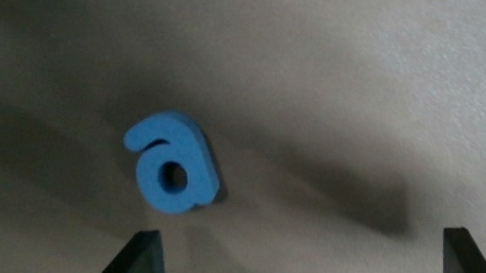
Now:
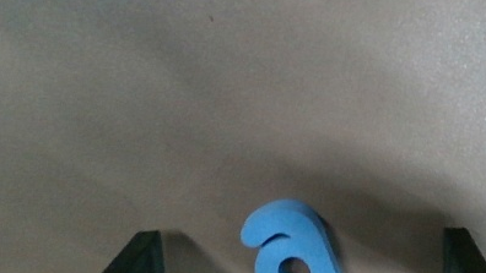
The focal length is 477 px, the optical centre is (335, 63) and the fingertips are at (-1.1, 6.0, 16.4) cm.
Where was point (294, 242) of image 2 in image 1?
[173, 148]
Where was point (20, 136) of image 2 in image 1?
out of view
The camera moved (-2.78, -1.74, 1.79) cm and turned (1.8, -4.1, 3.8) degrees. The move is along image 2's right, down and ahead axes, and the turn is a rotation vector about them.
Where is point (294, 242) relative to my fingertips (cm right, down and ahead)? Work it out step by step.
Match in image 1: (173, 148)
Lens distortion: small
With the camera's turn undone = (173, 148) rotated by (-1.8, 4.1, -3.8) degrees = (216, 171)
Shift in x = 216 - 294 = -78 px
Pixels from centre = 216 - 335 = -119 px
Depth = (focal length * move right - pixels from centre * move ahead) / shift = (477 * (-2.78) - (-119) * 1.79) / (-78) = (-1326.06 - (-213.01)) / (-78) = -1113.05 / (-78) = 14.3 cm
Right of the camera = (x - centre x) * depth / focal length = (294 - 335) * 14.3 / 477 = -1.2 cm
Down from the camera = (y - centre y) * depth / focal length = (242 - 63) * 14.3 / 477 = 5.4 cm
From the fingertips = (right, down, depth) - fingertips = (-1.2, 5.4, 14.3) - (-1.1, 6.0, 16.4) = (-0.1, -0.6, -2.1) cm
Between the fingers? yes
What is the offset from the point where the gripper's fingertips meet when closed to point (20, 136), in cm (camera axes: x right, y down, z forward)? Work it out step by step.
Match in image 1: out of view, so can't triangulate
Depth ≈ 15.0 cm
Right of the camera = (x - centre x) * depth / focal length = (20 - 335) * 15.0 / 477 = -9.9 cm
Down from the camera = (y - centre y) * depth / focal length = (136 - 63) * 15.0 / 477 = 2.3 cm
From the fingertips = (right, down, depth) - fingertips = (-9.9, 2.3, 15.0) - (-1.1, 6.0, 16.4) = (-8.8, -3.7, -1.4) cm
Between the fingers? no
